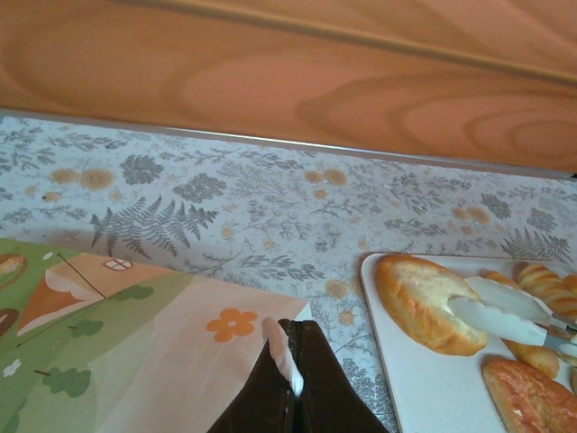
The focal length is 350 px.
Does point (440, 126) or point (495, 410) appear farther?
point (440, 126)

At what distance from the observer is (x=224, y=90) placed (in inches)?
22.21

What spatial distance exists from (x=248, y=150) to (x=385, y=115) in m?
0.259

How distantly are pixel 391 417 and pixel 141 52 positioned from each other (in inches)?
22.26

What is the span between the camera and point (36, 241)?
39.6 centimetres

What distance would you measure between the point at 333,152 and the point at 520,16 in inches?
13.73

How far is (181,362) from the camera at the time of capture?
0.214 meters

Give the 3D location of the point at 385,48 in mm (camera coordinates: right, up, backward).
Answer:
(150, 261, -545)

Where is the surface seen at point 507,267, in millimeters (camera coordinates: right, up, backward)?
(331, -79, -529)

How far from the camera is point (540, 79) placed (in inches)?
24.30

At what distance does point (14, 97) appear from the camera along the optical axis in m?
0.531

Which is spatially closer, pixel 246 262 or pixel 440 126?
pixel 246 262

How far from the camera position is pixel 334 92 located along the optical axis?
1.939ft

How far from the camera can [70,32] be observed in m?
0.472

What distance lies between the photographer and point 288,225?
49.6cm

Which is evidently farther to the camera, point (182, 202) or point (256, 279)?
point (182, 202)

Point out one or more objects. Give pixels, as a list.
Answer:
- paper bag [127, 353]
